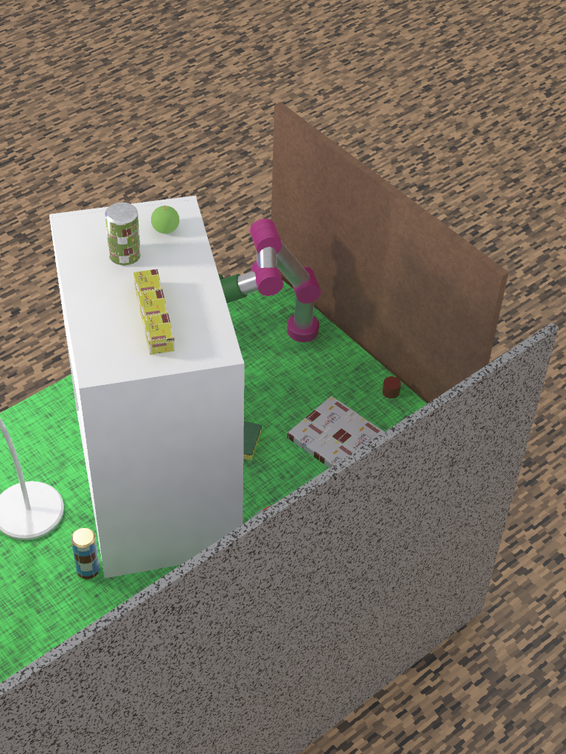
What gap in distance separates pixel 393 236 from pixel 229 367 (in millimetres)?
782

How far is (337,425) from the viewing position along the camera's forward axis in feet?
10.54

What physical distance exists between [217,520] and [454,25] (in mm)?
3430

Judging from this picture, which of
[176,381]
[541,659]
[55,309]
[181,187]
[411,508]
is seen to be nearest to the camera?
[176,381]

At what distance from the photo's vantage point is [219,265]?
178.40 inches

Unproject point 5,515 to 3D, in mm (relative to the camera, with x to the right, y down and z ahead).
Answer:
(-649, 323, 3003)

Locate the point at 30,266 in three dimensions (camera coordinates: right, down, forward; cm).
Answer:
(-88.5, -38.9, 450.1)

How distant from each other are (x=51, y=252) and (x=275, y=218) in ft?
4.35

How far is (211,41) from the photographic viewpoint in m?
5.46

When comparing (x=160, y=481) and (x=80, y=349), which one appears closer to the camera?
(x=80, y=349)

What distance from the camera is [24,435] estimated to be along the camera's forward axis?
3.19 m

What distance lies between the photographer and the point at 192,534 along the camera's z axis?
2870 mm

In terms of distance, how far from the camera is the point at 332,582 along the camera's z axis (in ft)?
9.13

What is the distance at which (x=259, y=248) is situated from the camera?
314.0 cm

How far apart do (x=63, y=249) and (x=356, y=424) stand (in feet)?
3.01

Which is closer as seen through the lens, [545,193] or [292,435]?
[292,435]

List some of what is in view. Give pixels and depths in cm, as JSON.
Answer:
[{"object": "can", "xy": [123, 233], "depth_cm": 259.1}]

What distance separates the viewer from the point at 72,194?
187.67 inches
